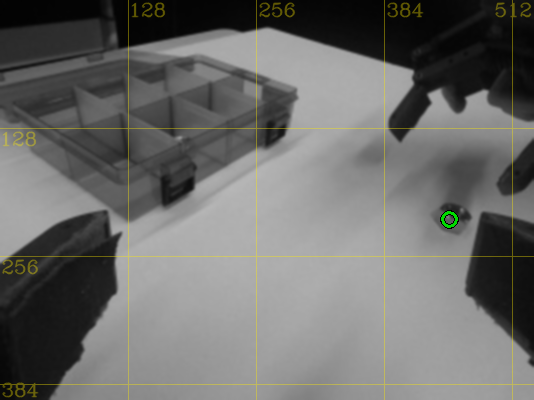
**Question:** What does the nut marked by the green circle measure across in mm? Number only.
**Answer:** 22

